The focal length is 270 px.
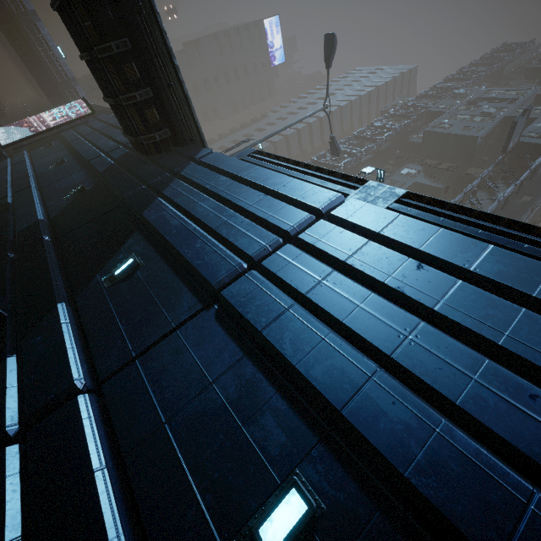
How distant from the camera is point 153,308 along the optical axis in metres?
5.09

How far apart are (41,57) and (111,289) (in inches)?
1617

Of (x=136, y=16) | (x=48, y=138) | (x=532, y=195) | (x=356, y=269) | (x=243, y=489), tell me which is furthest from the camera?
(x=532, y=195)

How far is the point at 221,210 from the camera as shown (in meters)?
6.72

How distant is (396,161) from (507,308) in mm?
36950

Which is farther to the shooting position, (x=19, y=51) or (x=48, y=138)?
(x=19, y=51)

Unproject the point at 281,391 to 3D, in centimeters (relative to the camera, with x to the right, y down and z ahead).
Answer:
(15, 158, 351)

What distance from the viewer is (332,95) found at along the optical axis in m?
62.3

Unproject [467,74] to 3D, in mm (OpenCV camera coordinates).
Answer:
(32014, -31876, 44062)

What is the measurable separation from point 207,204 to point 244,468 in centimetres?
579

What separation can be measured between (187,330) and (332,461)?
284 centimetres

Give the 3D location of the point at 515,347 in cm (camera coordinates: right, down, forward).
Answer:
(280, 88, 310)

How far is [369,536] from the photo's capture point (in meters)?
2.45

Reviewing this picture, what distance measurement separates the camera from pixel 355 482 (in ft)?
8.96

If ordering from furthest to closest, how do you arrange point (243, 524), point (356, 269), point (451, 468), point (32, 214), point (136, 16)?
point (32, 214) → point (136, 16) → point (356, 269) → point (243, 524) → point (451, 468)

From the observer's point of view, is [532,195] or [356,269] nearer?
[356,269]

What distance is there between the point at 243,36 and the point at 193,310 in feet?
276

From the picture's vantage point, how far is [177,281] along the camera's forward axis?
5.51m

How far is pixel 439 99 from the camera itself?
133ft

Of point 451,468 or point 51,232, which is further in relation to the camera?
point 51,232

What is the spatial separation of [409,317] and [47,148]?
23.1 metres

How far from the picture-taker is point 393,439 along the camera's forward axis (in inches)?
108

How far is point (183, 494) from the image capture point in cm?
296
